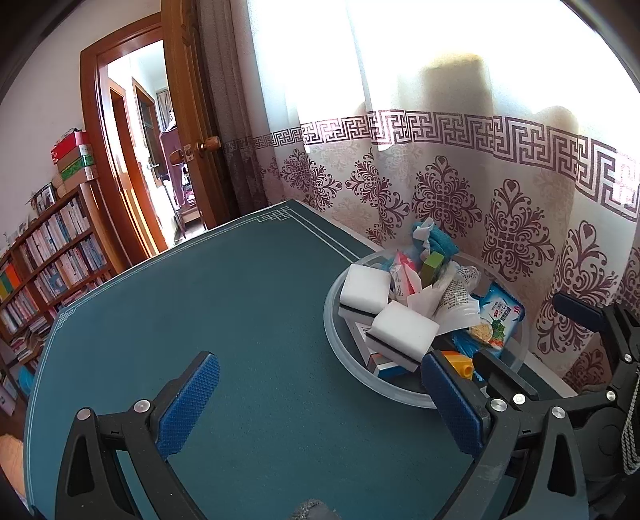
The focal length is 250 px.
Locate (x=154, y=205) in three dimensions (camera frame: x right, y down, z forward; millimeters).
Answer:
(-1877, -858, 2205)

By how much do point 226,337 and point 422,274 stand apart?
0.795ft

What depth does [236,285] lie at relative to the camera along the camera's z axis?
368 mm

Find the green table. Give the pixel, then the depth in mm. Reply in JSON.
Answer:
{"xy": [199, 303], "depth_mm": 345}

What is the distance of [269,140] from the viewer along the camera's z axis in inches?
31.38

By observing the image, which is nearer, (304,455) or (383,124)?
(304,455)

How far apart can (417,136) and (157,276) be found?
53.6 centimetres

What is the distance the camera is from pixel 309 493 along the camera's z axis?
0.139 meters

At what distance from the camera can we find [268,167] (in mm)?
865

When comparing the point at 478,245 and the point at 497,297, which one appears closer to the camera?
the point at 497,297

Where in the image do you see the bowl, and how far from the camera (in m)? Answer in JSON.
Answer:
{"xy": [340, 352], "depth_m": 0.210}

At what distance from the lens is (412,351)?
179mm

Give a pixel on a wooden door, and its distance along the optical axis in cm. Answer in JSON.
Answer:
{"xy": [193, 120], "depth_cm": 61.1}

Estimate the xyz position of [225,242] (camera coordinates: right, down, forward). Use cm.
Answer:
(-20.6, -8.3, 49.1)

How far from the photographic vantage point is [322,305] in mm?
308

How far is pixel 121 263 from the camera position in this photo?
113.9cm

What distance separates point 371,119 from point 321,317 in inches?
10.55

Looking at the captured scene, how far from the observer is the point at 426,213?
37.1cm

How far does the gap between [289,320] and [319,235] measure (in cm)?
20.8

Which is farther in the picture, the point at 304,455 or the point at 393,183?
the point at 393,183
